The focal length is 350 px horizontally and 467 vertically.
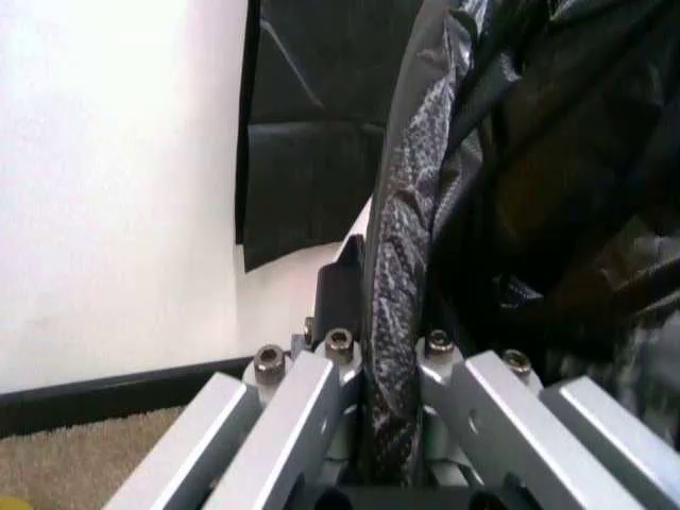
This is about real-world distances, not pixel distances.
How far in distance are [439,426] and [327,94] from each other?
0.28 metres

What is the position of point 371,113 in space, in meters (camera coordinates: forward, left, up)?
(0.355, -0.036, 0.112)

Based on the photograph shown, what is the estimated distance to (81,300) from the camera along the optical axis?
1.159 ft

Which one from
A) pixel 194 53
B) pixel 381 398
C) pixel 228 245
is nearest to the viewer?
pixel 381 398

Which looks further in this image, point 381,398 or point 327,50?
point 327,50

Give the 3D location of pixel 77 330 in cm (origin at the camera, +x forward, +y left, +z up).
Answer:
(36.6, 27.9, -5.9)

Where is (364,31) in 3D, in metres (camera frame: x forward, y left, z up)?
(0.313, -0.026, 0.155)

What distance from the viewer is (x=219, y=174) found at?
355 mm

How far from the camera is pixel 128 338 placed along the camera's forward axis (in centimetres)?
39.5

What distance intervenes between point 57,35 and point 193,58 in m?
0.10

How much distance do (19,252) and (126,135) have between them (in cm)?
12.8

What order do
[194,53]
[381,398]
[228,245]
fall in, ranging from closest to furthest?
[381,398] → [194,53] → [228,245]

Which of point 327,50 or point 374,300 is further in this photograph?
point 327,50

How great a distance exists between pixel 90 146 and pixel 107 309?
0.14 metres

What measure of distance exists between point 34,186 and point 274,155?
20.5 cm

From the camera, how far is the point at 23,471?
0.36 meters

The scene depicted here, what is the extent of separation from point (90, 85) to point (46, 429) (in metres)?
0.31

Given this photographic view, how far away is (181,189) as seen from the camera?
0.34m

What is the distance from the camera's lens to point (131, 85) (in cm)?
28.9

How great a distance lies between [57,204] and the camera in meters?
0.31

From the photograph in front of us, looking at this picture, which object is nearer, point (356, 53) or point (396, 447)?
point (396, 447)

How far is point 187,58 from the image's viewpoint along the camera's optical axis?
0.30 meters

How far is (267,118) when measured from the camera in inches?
12.04
